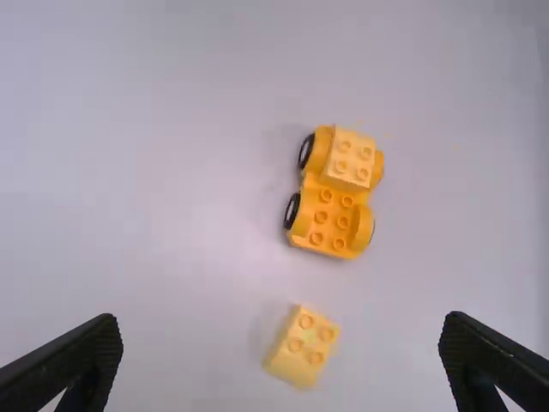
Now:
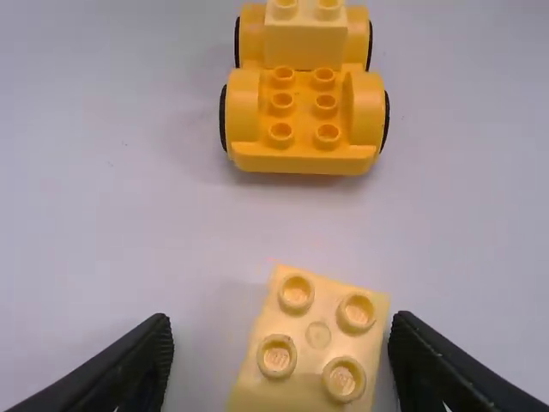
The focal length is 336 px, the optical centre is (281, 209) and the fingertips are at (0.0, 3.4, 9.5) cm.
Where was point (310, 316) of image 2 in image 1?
[310, 331]
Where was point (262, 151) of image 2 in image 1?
[306, 244]
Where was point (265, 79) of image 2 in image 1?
[317, 196]
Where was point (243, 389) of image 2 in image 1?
[282, 352]
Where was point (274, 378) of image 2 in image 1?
[293, 351]
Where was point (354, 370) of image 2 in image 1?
[321, 355]
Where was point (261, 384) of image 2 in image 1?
[288, 352]
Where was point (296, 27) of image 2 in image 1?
[342, 180]
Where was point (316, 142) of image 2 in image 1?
[332, 246]
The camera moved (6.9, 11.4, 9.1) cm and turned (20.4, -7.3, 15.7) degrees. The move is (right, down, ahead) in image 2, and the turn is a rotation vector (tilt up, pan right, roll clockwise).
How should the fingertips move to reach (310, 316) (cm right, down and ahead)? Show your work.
Same point in image 1: (310, 331)
Lens distortion: small
Without the rotation = (310, 331) rotated by (-20.4, 7.3, -15.7) degrees = (426, 475)
Parallax in y = 475 − 316 = 159 px
Pixels from centre = 475 − 209 = 266 px
Depth = (focal length × move down − pixels from centre × move ahead) ÷ parallax = (336 × 11.4 − 266 × 9.1) ÷ 159 = (3830.4 − 2420.6) ÷ 159 = 1409.8 ÷ 159 = 8.9 cm
Right of the camera = (x − centre x) × depth ÷ focal length = (310 − 281) × 8.9 ÷ 336 = 0.8 cm
Down from the camera = (y − centre y) × depth ÷ focal length = (316 − 209) × 8.9 ÷ 336 = 2.8 cm
Offset = (right, down, depth) − fingertips = (0.8, 2.8, 8.9) − (0.0, 3.4, 9.5) = (0.8, -0.6, -0.6) cm
Would closing now pinch that exact spot? yes
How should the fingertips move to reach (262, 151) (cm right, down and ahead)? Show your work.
Same point in image 1: (306, 244)
Lens distortion: small
Without the rotation = (306, 244) rotated by (-20.4, 7.3, -15.7) degrees = (382, 360)
Parallax in y = 360 − 151 = 209 px
Pixels from centre = 360 − 209 = 151 px
Depth = (focal length × move down − pixels from centre × move ahead) ÷ parallax = (336 × 11.4 − 151 × 9.1) ÷ 209 = (3830.4 − 1374.1) ÷ 209 = 2456.3 ÷ 209 = 11.8 cm
Right of the camera = (x − centre x) × depth ÷ focal length = (262 − 281) × 11.8 ÷ 336 = -0.7 cm
Down from the camera = (y − centre y) × depth ÷ focal length = (151 − 209) × 11.8 ÷ 336 = -2.0 cm
Offset = (right, down, depth) − fingertips = (-0.7, -2.0, 11.8) − (0.0, 3.4, 9.5) = (-0.7, -5.4, 2.3) cm
Would closing now pinch that exact spot? no
